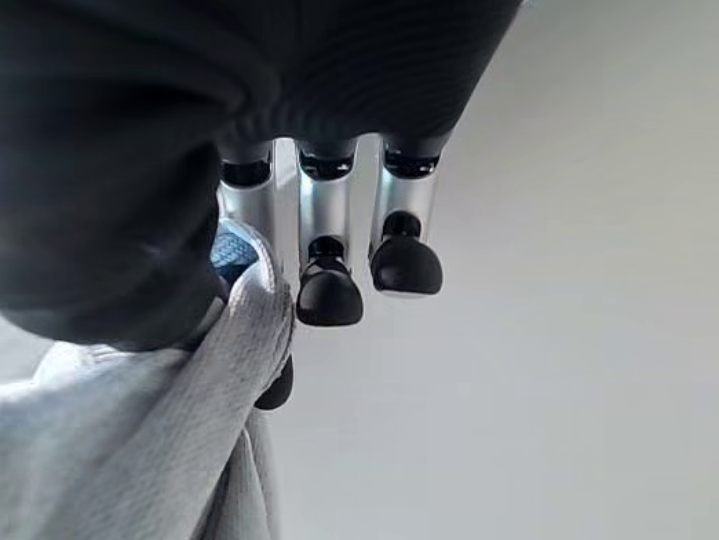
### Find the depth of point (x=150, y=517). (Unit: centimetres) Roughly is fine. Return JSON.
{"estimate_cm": 7}

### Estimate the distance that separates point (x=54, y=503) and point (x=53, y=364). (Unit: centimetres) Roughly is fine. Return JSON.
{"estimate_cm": 4}

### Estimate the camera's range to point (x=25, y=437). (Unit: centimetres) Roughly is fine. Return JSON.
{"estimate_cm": 6}

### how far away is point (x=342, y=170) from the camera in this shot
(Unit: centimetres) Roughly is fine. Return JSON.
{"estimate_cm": 13}

